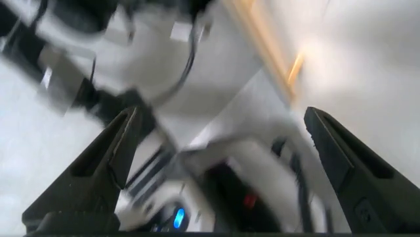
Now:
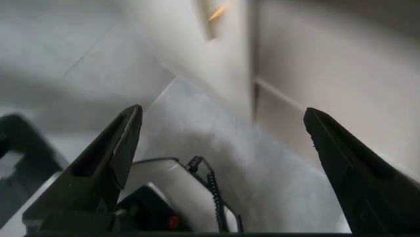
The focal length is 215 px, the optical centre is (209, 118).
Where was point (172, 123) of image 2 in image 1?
[257, 110]
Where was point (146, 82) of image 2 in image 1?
[234, 67]
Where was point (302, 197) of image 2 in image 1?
out of view
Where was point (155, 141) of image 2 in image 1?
[239, 128]
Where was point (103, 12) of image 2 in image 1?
out of view
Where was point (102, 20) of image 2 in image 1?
out of view
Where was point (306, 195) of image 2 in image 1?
out of view
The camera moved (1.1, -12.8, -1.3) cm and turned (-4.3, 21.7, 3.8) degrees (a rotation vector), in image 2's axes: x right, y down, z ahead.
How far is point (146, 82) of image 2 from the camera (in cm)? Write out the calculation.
Same point in image 1: (234, 67)
Lens distortion: small
Corrected for the turn = (234, 67) rotated by (4.3, -21.7, -3.8) degrees = (147, 49)
Shift in y = 49 − 82 = -33 px
Pixels from centre = 49 − 118 = -69 px
Depth = (focal length × move down − pixels from centre × move ahead) / shift = (215 × (-12.8) − (-69) × (-1.3)) / (-33) = (-2752 − 89.7) / (-33) = -2841.7 / (-33) = 86.1 cm
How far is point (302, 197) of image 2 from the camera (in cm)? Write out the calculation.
Same point in image 1: out of view, so can't triangulate
Estimated depth ≈ 73.4 cm
